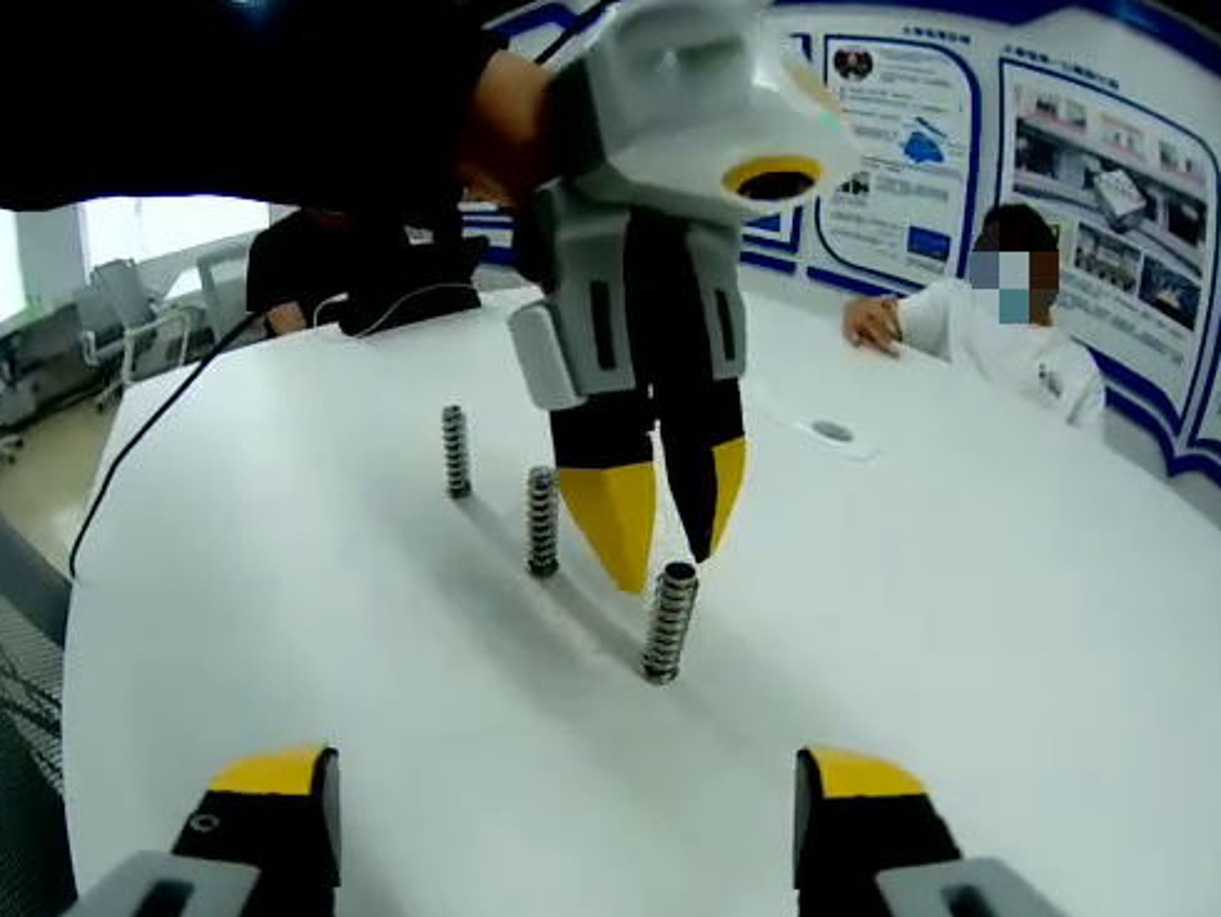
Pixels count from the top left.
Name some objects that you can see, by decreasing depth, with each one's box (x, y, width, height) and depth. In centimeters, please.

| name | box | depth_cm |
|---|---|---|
| gray office chair | [197, 244, 52, 97] | 113.3 |
| metal spring | [441, 404, 30, 94] | 31.4 |
| metal spring | [526, 466, 32, 112] | 24.2 |
| metal spring | [643, 561, 55, 122] | 18.6 |

